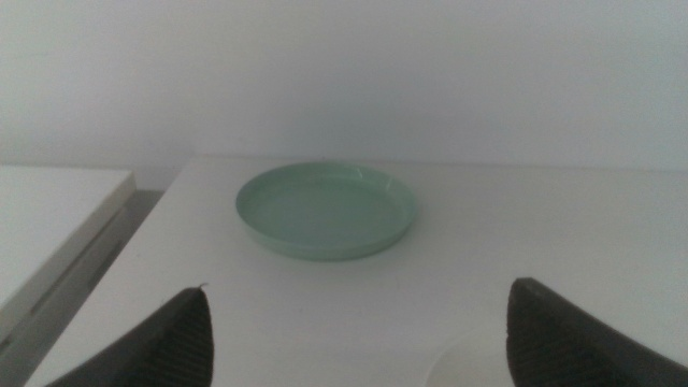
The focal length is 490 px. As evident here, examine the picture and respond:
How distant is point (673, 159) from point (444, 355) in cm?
50.1

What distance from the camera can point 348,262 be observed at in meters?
0.455

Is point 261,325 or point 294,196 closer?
point 261,325

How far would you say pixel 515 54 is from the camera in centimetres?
58.6

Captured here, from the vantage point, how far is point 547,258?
18.35 inches

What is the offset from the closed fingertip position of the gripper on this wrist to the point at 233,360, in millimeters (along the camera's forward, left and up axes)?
(230, 83, -88)

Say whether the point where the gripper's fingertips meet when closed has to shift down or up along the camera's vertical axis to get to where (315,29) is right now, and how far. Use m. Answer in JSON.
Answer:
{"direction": "up", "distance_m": 0.225}

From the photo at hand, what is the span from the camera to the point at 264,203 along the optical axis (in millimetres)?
543

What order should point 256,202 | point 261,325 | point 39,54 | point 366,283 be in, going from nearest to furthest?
1. point 261,325
2. point 366,283
3. point 256,202
4. point 39,54

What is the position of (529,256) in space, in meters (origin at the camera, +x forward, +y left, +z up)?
(0.470, -0.179, -0.060)

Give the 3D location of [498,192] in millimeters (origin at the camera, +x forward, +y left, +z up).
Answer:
(590, -187, 1)

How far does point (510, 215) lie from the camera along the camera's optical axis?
542 millimetres

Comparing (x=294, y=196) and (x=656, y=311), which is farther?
(x=294, y=196)

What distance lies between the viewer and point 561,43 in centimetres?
57.9

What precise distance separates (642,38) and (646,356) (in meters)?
0.615

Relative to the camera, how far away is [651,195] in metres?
0.595

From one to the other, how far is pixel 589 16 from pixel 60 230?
621 millimetres

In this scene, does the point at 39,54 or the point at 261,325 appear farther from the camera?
the point at 39,54

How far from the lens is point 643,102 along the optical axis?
610 millimetres

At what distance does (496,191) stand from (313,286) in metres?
0.283

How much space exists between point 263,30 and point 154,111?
0.584 feet

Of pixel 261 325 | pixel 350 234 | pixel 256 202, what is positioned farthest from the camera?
pixel 256 202

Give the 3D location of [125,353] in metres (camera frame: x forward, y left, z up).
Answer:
(0.086, 0.038, -0.028)

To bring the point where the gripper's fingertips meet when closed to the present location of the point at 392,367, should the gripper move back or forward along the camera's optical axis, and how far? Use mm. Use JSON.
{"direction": "forward", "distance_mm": 226}

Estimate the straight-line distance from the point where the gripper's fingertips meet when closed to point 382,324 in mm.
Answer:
274

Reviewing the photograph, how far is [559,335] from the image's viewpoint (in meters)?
0.093

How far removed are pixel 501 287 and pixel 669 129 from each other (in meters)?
0.382
